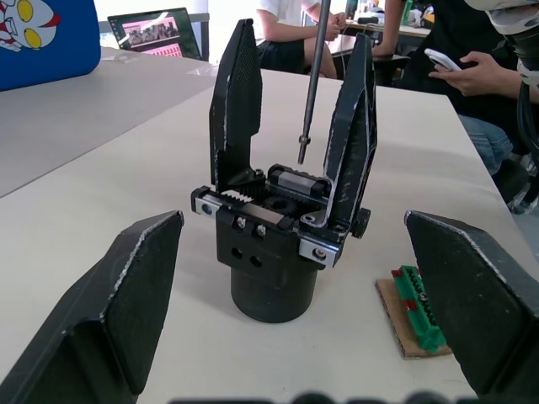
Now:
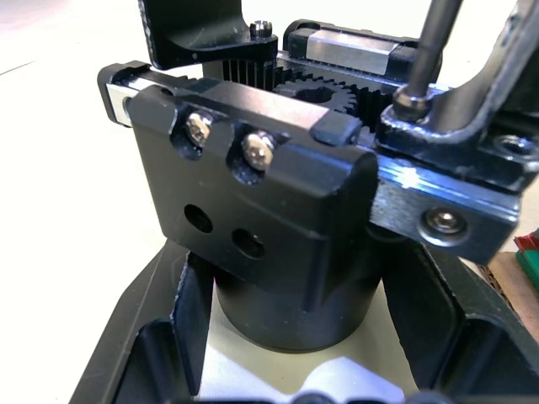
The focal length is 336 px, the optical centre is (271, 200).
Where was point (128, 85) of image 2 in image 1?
[203, 198]
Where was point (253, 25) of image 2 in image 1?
[255, 172]
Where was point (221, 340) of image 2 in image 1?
[232, 319]
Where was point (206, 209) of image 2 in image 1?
[240, 249]
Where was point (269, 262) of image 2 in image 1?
[260, 269]
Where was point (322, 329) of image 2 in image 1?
[282, 307]
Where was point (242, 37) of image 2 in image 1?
[250, 176]
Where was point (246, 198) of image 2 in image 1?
[252, 245]
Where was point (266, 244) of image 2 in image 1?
[259, 262]
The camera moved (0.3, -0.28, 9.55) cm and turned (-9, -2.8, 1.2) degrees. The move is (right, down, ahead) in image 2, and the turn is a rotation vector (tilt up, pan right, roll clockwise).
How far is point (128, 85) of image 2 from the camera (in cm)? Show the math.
Match in image 1: (203, 198)
Lens distortion: small
Without the rotation = (203, 198) rotated by (9, 2.8, -1.2) degrees = (219, 146)
Parallax in x = 219 - 128 = 91 px
Pixels from centre = 219 - 271 = -52 px
Depth = (focal length · move right - pixels from centre · move ahead) / parallax = (336 · 0.3 - (-52) · 9.55) / 91 = (100.8 - (-496.6)) / 91 = 597.4 / 91 = 6.6 cm
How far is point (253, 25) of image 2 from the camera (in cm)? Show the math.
Match in image 1: (255, 172)
Lens distortion: small
Without the rotation = (255, 172) rotated by (9, 2.8, -1.2) degrees = (270, 118)
Parallax in y = 118 - 25 = 93 px
Pixels from centre = 118 - 200 = -82 px
Depth = (focal length · move down - pixels from centre · move ahead) / parallax = (336 · (-0.28) - (-82) · 9.55) / 93 = (-94.08 - (-783.1)) / 93 = 689.02 / 93 = 7.4 cm
